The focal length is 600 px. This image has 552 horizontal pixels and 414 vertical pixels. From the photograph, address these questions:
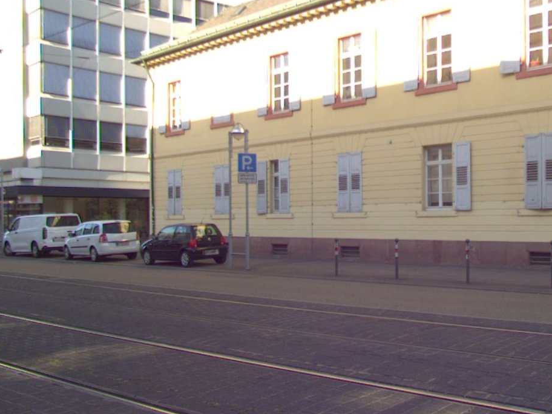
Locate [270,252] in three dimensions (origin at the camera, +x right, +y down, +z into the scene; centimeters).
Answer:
(-16, 173, 2378)

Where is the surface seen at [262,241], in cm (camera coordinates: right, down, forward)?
(-46, 132, 2411)

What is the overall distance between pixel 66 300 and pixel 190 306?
2.98 m

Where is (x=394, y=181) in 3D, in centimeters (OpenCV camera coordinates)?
(390, -82, 1942)

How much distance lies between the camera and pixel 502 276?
14737 millimetres

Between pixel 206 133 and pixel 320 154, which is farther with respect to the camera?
pixel 206 133

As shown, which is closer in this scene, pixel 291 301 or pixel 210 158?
pixel 291 301

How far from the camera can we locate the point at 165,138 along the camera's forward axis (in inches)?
1144

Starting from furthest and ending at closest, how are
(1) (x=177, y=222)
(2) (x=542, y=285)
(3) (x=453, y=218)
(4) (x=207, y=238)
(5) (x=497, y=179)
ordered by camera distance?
(1) (x=177, y=222) → (4) (x=207, y=238) → (3) (x=453, y=218) → (5) (x=497, y=179) → (2) (x=542, y=285)

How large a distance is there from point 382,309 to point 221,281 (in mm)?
7181

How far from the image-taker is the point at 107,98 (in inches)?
1673

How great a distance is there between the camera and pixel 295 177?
2284 cm

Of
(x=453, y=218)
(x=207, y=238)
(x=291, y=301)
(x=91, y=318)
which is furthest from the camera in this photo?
(x=207, y=238)

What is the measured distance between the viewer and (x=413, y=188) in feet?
62.0

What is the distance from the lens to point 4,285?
604 inches

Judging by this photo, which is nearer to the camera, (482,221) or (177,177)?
(482,221)

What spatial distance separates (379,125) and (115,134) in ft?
88.5

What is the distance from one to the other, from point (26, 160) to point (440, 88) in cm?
3071

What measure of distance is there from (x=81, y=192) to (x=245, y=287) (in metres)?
27.3

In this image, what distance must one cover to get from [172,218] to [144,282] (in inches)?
471

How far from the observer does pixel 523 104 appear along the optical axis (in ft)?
53.0

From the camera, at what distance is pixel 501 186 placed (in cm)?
1664

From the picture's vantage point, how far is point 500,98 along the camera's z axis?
54.7 feet
